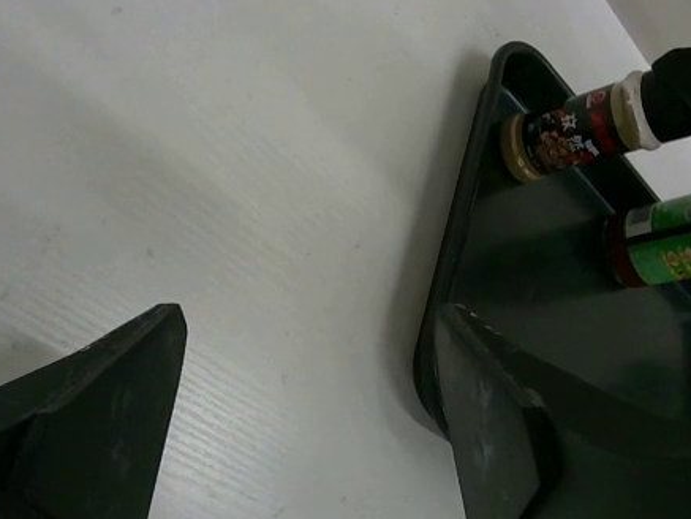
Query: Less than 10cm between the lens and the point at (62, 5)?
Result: no
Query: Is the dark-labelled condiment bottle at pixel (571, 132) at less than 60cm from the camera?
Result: yes
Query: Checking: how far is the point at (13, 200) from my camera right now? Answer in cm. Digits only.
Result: 17.7
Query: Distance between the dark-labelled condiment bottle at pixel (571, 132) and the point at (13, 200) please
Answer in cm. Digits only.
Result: 26.7
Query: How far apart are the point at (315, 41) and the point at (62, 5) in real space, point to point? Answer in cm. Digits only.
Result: 11.2
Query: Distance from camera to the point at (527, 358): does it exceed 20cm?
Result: no
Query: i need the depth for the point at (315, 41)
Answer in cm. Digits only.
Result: 27.5
